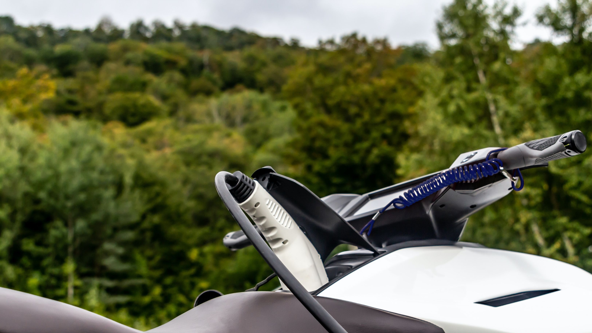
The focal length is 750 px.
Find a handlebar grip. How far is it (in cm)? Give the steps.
Pixel: (544, 150)
Edge pixels: (501, 160), (585, 140)
Size in pixels = √((585 − 501)² + (160 − 140)²) = 86 px
Physical size ≈ 12.0 cm
Distance from the camera = focal length × physical size / size in pixels = 750 × 12.0 / 86 = 104.7 cm
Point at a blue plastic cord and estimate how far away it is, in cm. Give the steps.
Pixel: (445, 181)
Edge pixels: (359, 233), (519, 169)
Size in pixels = √((519 − 359)² + (233 − 169)²) = 172 px
Physical size ≈ 25.4 cm
Distance from the camera = focal length × physical size / size in pixels = 750 × 25.4 / 172 = 110.8 cm
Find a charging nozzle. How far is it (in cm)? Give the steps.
Pixel: (278, 230)
Edge pixels: (233, 174), (321, 285)
Size in pixels = √((321 − 233)² + (285 − 174)²) = 142 px
Physical size ≈ 20.1 cm
Distance from the camera = focal length × physical size / size in pixels = 750 × 20.1 / 142 = 106.2 cm
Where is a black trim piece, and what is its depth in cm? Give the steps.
Pixel: (515, 297)
Edge pixels: (474, 303), (559, 289)
Size in pixels = √((559 − 474)² + (303 − 289)²) = 86 px
Physical size ≈ 12.4 cm
Distance from the camera = focal length × physical size / size in pixels = 750 × 12.4 / 86 = 108.1 cm
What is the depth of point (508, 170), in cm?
110.1
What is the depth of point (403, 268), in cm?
107.1
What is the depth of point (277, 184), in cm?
106.9
